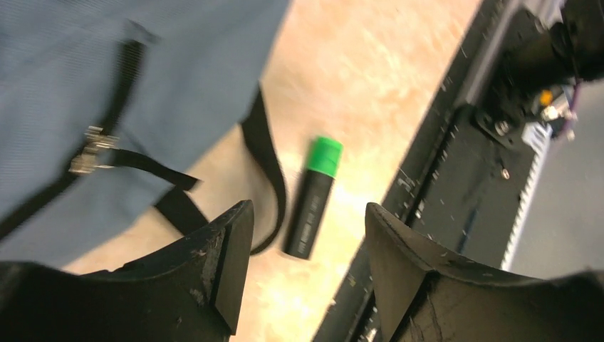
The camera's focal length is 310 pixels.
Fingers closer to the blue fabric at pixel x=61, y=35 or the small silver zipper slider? the small silver zipper slider
